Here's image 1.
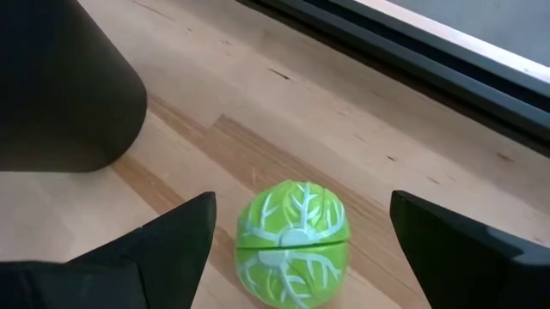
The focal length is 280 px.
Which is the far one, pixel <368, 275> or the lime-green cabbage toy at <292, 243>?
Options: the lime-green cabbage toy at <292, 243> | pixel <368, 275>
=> pixel <368, 275>
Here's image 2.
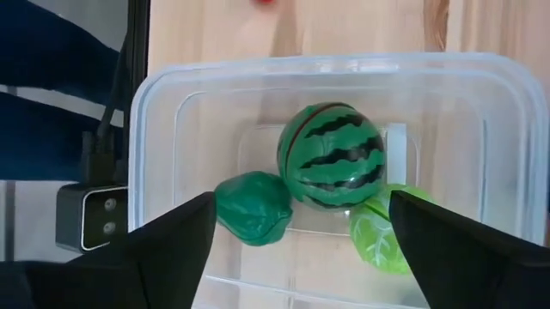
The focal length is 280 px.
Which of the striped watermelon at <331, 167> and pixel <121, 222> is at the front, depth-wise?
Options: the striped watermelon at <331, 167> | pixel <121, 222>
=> the striped watermelon at <331, 167>
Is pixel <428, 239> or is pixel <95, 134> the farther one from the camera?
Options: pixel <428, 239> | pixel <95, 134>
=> pixel <95, 134>
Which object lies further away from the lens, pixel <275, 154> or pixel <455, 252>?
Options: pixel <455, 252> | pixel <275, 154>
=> pixel <275, 154>
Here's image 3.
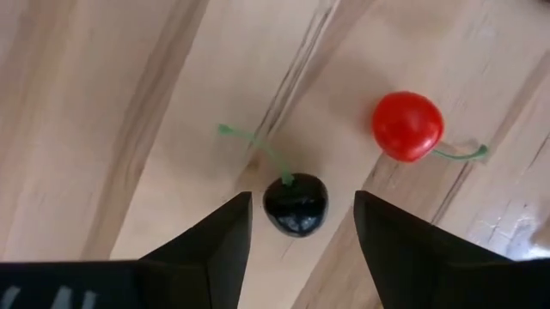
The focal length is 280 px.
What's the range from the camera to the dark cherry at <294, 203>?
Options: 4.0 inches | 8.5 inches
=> 4.0 inches
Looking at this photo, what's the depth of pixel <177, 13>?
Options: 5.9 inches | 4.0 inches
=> 4.0 inches
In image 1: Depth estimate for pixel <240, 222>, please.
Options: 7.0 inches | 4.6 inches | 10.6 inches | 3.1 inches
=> 4.6 inches
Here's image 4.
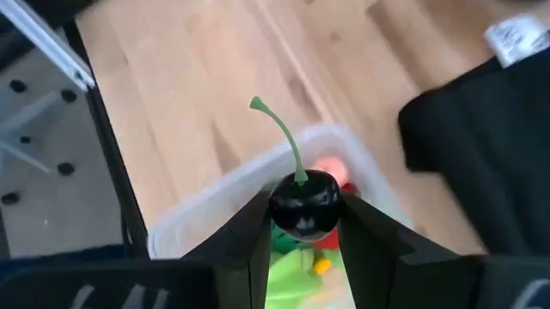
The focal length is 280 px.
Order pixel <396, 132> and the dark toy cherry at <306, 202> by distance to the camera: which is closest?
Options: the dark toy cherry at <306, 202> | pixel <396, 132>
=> the dark toy cherry at <306, 202>
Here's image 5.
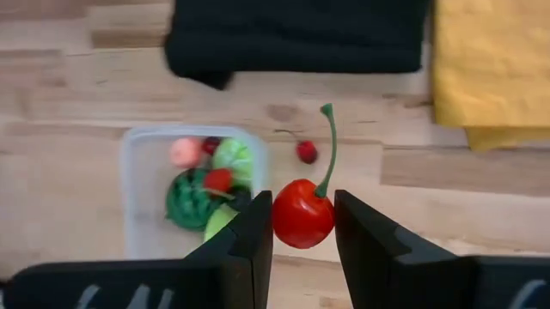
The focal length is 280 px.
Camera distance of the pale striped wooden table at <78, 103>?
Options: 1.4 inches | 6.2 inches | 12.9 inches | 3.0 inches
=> 12.9 inches
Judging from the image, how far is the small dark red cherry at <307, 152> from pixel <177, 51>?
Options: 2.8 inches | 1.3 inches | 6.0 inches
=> 6.0 inches
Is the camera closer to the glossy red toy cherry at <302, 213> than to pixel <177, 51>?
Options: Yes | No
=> Yes
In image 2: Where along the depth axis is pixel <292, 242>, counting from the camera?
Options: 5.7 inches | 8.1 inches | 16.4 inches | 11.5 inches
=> 8.1 inches
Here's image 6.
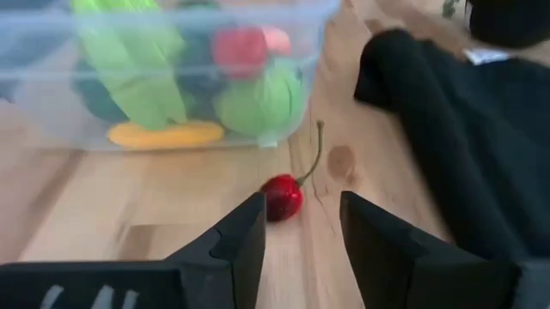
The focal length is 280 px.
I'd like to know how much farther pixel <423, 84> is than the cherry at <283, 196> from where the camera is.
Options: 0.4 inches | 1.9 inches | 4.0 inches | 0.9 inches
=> 1.9 inches
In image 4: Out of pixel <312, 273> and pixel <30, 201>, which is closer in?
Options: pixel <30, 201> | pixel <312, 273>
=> pixel <312, 273>
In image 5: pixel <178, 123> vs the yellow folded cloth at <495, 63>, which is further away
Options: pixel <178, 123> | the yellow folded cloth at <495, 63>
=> pixel <178, 123>
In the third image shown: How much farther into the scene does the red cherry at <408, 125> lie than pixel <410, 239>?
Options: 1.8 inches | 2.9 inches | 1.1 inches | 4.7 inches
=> 1.1 inches
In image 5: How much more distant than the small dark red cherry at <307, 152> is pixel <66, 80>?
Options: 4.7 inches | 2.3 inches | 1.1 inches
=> 2.3 inches
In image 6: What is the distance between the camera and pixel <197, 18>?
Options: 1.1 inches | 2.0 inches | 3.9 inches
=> 3.9 inches
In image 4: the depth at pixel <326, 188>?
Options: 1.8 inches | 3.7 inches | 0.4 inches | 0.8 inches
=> 3.7 inches
